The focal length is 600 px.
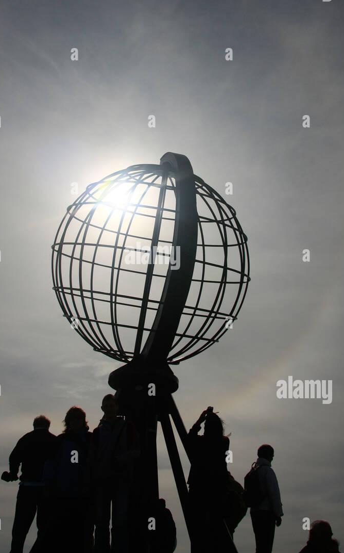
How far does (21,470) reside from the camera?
610 centimetres

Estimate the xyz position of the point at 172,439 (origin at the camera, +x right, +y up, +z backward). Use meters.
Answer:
(0.00, -1.98, -7.32)

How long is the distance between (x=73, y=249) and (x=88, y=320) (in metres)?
0.94

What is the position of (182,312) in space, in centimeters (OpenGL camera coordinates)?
(12, -43, -715)

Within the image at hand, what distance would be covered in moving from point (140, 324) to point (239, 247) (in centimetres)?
178

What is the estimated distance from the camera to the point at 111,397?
591cm

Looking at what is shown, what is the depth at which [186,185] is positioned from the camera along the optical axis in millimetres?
7301

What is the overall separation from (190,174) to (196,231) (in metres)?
0.85

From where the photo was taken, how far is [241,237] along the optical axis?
26.4 feet

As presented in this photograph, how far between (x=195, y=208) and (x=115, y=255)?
1.11 metres

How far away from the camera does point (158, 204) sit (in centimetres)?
750

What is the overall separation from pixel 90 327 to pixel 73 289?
0.53 metres

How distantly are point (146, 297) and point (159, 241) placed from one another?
0.82 metres

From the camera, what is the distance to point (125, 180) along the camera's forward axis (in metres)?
7.93

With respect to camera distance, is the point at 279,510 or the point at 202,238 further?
the point at 202,238

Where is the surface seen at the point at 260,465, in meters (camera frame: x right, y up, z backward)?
(0.99, -2.10, -6.69)

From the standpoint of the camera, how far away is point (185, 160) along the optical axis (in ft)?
25.1

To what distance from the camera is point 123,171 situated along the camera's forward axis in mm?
7929

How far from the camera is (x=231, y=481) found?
22.4 feet
